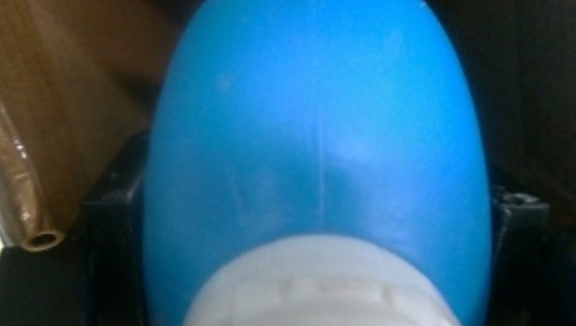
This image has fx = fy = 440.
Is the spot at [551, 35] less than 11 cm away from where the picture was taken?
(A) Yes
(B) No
(A) Yes
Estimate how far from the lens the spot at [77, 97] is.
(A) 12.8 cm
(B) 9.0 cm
(B) 9.0 cm
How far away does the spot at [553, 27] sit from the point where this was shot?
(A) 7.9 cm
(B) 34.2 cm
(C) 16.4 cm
(A) 7.9 cm
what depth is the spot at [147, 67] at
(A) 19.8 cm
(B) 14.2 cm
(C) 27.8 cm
(B) 14.2 cm
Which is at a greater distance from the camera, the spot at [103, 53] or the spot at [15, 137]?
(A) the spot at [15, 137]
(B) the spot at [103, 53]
(B) the spot at [103, 53]
